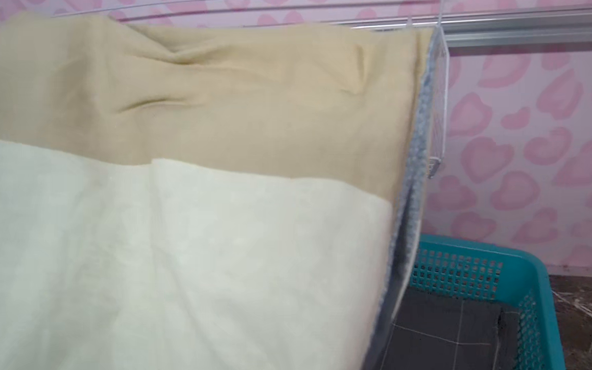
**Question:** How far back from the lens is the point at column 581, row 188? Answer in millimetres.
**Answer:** Its depth is about 520 millimetres.

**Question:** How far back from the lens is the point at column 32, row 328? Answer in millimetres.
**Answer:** Its depth is about 155 millimetres.

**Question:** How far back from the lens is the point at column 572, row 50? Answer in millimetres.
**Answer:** Its depth is about 437 millimetres.

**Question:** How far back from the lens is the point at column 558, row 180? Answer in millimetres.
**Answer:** Its depth is about 522 millimetres.

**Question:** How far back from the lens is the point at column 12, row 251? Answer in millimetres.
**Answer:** Its depth is about 162 millimetres.

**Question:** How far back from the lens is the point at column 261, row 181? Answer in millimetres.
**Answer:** Its depth is about 146 millimetres.

